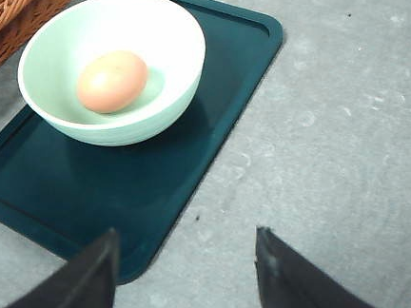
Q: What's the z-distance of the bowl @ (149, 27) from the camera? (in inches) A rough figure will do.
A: about 13 in
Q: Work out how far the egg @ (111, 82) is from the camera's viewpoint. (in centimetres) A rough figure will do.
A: about 32 cm
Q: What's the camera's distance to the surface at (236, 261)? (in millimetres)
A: about 281 mm
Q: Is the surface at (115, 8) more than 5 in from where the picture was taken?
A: yep
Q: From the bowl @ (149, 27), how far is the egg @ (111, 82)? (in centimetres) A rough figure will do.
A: about 6 cm
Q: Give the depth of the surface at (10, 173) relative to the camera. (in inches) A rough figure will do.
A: about 13 in
